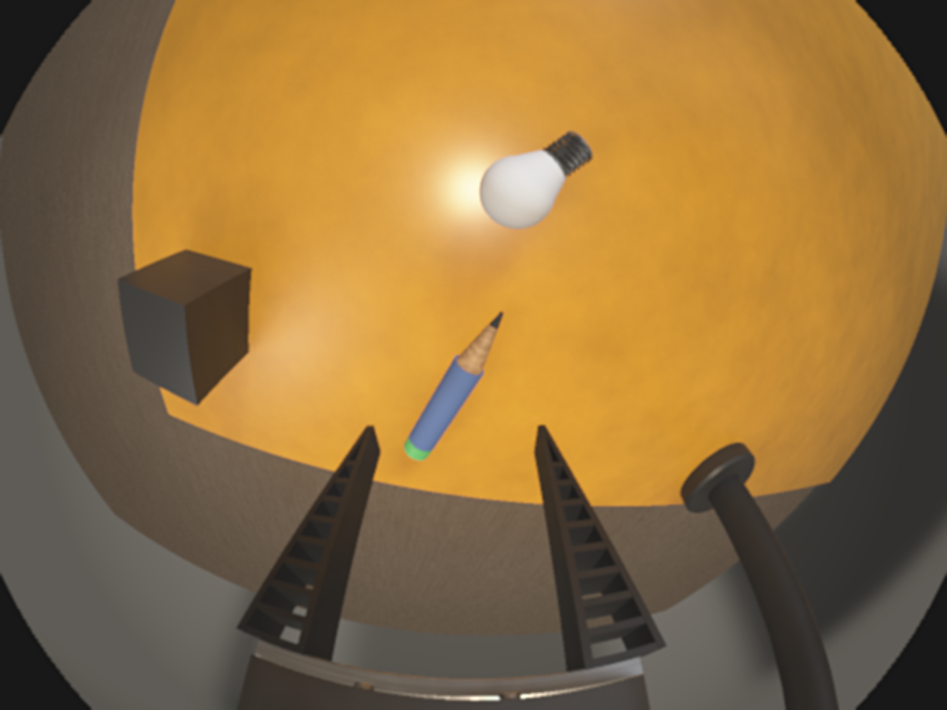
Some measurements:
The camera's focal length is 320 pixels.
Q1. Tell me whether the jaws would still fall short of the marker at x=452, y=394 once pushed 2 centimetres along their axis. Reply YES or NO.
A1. YES

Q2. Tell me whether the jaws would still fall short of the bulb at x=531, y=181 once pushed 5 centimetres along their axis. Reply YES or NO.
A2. NO

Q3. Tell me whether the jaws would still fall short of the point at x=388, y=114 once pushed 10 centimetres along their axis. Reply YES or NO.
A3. NO

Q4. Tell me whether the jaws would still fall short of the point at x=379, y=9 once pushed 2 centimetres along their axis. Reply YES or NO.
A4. YES

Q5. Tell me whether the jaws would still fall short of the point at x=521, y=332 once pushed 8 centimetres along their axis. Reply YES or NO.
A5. NO

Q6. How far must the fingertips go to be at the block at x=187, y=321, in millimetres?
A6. 137 millimetres

